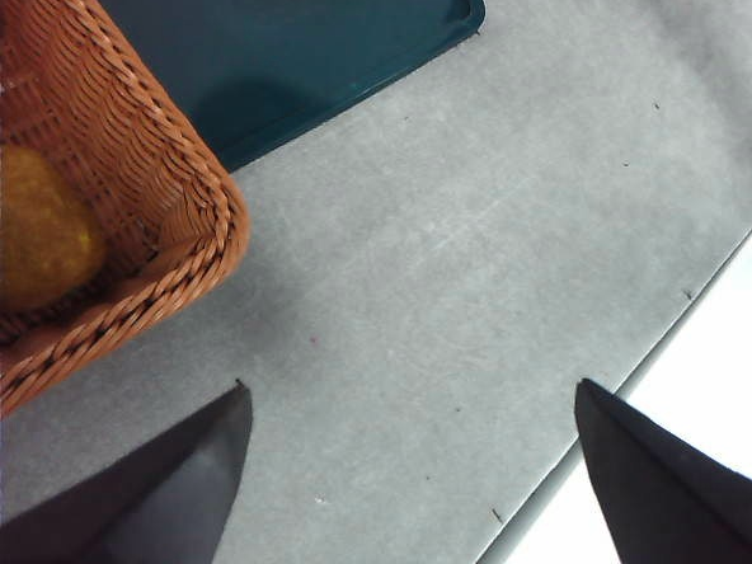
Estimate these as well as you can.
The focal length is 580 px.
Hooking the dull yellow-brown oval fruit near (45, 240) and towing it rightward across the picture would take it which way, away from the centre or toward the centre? Toward the centre
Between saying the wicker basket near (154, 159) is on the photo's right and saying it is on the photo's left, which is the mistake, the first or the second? The first
